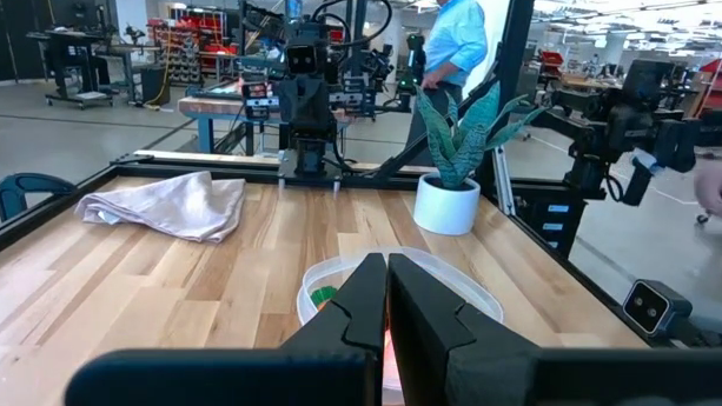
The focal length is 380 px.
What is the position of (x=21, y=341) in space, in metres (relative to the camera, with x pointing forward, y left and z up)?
(0.333, 0.303, -0.124)

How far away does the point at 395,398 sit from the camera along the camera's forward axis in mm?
298

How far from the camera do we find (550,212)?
32.27 inches

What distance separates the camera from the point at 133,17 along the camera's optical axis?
4.313 metres

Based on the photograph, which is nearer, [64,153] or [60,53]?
[64,153]

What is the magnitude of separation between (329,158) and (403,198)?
7.11 inches

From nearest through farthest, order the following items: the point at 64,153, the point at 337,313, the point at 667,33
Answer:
the point at 337,313, the point at 64,153, the point at 667,33

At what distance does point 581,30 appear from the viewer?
12.710 ft

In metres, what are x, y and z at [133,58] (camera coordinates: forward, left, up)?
(4.468, 2.697, 1.717)

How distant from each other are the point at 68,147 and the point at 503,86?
149.07 inches

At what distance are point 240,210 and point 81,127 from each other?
4.225 metres

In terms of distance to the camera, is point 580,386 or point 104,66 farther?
point 104,66

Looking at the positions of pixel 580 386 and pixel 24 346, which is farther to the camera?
pixel 24 346

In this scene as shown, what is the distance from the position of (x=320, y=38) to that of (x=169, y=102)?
4.820 m

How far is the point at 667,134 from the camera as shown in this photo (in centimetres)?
64.8

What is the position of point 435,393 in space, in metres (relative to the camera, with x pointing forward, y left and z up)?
(0.065, -0.013, -0.033)

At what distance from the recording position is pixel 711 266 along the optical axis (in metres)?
2.317

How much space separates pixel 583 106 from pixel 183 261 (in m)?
0.828

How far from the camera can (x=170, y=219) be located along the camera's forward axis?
0.540 meters

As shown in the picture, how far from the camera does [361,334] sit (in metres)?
0.061

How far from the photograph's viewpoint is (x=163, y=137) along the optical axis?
3.714 meters

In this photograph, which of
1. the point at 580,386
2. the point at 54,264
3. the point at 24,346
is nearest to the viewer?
the point at 580,386
